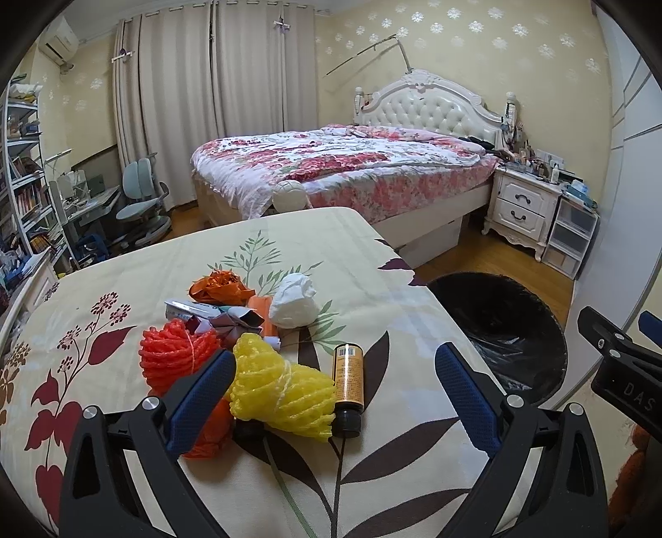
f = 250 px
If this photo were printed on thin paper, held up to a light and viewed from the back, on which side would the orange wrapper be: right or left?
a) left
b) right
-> b)
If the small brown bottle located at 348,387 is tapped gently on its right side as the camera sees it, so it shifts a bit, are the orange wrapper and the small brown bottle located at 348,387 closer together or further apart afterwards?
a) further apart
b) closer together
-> b)
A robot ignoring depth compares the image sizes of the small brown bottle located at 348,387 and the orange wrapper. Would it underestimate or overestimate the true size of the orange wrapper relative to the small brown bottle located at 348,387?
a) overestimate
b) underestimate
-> b)
